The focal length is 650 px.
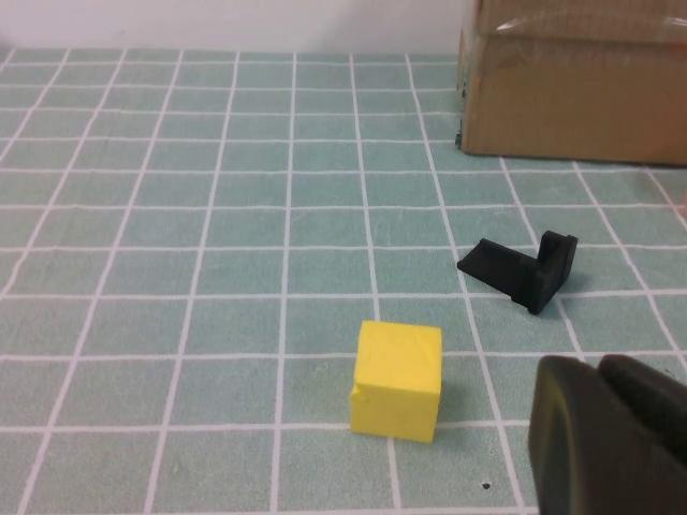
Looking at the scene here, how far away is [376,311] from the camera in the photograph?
334 millimetres

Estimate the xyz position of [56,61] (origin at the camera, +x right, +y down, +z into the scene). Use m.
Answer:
(-0.238, -0.177, 0.553)

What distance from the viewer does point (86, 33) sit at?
568 mm

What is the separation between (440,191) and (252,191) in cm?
12.0

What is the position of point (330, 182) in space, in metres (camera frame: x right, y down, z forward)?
(-0.006, -0.058, 0.422)

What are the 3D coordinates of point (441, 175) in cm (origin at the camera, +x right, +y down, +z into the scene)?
(6.7, -6.4, 42.9)

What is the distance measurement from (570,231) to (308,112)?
0.215m

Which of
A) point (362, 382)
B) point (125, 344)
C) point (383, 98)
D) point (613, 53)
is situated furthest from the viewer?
point (383, 98)

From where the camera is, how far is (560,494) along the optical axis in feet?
0.318

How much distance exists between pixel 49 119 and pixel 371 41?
272 millimetres

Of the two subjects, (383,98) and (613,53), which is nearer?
(613,53)

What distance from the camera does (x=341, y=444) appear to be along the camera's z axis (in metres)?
0.275

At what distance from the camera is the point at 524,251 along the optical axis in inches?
14.61

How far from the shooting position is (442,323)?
0.328 m

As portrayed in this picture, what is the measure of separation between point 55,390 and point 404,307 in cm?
17.0

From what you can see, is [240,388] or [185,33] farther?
[185,33]

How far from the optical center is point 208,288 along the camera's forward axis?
13.62 inches

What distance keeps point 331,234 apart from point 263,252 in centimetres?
4.2

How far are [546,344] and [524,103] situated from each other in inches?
6.84

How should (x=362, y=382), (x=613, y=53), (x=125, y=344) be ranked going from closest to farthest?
(x=362, y=382) < (x=125, y=344) < (x=613, y=53)

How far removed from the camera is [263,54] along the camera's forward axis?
57.0 centimetres

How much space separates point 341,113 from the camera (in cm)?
49.2

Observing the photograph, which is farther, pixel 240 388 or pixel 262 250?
pixel 262 250
